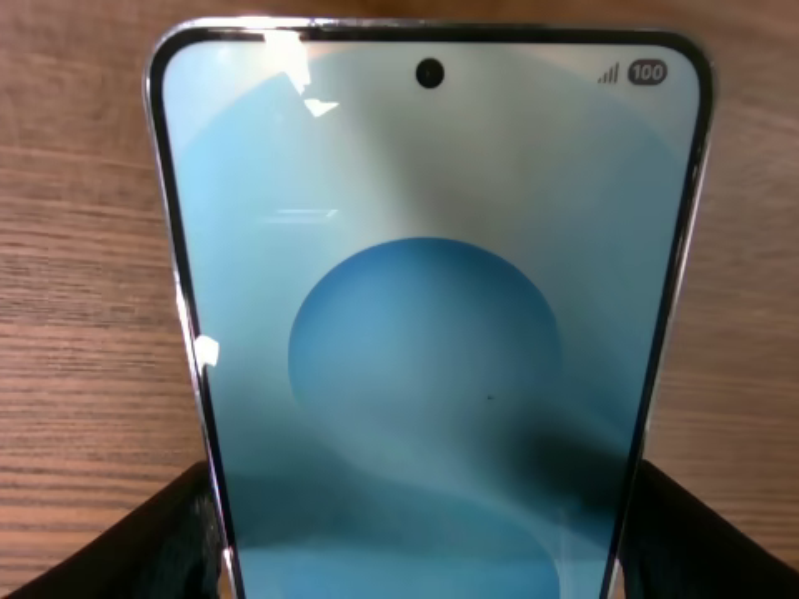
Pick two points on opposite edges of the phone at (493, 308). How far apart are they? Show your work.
Real size ≈ 7.1 cm
Opposite edges: (180, 308), (671, 308)
Size in pixels = 671 - 180 = 491 px
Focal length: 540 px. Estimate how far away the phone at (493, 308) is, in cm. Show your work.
Distance = focal length · real size / size in pixels = 540 · 7.1 / 491 = 7.8 cm
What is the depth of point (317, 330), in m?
0.079
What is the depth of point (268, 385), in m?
0.082
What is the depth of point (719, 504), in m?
0.173
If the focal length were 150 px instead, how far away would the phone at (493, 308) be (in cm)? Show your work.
Distance = focal length · real size / size in pixels = 150 · 7.1 / 491 = 2.2 cm
